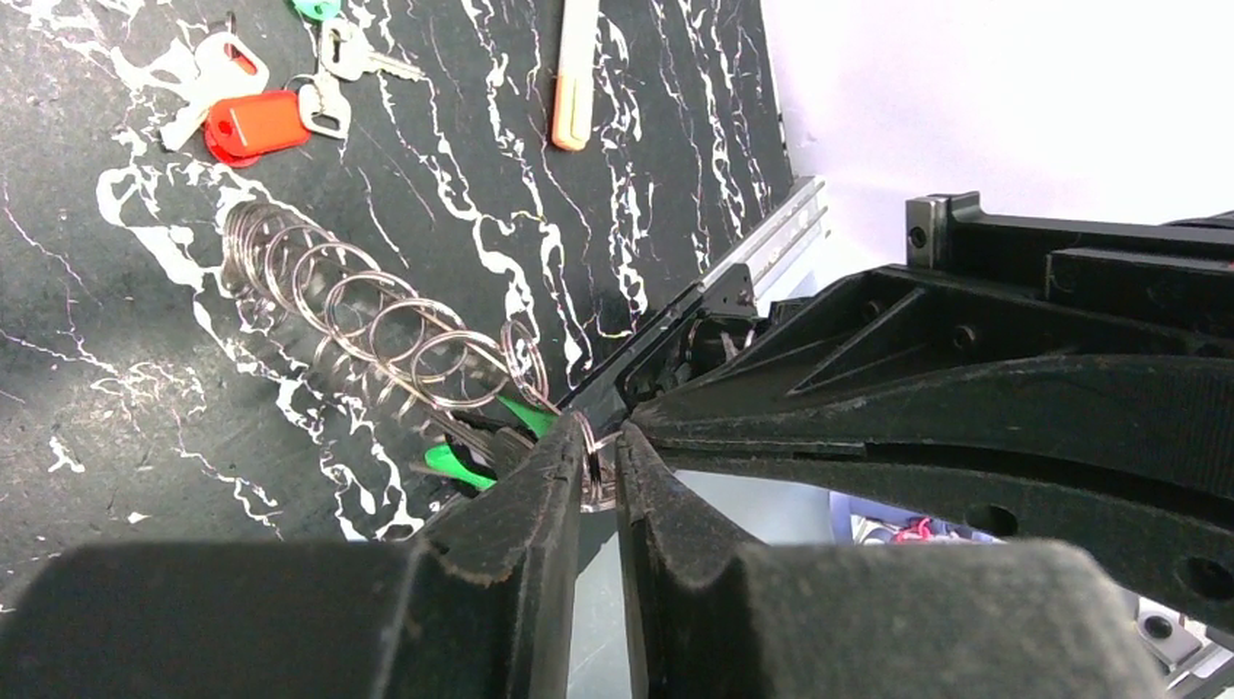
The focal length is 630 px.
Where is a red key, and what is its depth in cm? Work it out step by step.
Location: (255, 127)
Endpoints: (251, 97), (262, 153)
Size in pixels = sqrt((262 - 251)**2 + (153 - 97)**2) = 57 px
True size ~ 2.2 cm
Distance = focal length * true size / size in pixels = 630 * 2.2 / 57 = 24.3 cm
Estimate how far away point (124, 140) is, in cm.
23.0
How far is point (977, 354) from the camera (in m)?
0.146
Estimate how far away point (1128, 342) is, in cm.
11.5
